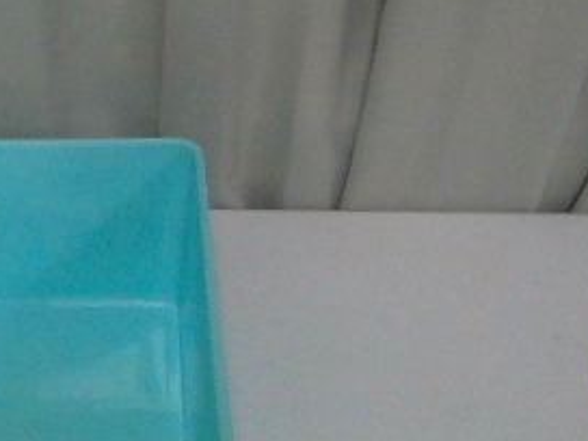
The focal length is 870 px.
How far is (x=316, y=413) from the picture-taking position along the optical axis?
0.435 m

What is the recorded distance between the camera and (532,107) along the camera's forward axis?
1.735ft

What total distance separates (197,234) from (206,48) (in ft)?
0.436

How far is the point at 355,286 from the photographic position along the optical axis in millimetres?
516

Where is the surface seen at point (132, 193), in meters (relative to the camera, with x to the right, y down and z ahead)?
(-0.082, -0.014, 0.431)

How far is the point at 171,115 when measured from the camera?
1.620ft

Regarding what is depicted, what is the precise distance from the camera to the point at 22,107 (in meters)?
0.474

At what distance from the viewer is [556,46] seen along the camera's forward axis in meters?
0.502

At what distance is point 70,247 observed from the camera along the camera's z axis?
1.460 feet

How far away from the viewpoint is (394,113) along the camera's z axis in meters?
0.519

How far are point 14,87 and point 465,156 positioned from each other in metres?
0.276

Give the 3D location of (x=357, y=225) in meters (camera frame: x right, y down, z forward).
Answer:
(0.039, 0.002, 0.564)

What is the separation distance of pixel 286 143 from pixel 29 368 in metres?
0.201

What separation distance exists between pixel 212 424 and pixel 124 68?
0.796 feet

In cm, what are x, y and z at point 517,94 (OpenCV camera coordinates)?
(12.8, -7.5, 52.1)

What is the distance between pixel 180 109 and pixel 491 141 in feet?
0.628

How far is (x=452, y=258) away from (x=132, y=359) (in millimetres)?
214

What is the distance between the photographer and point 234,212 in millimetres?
554
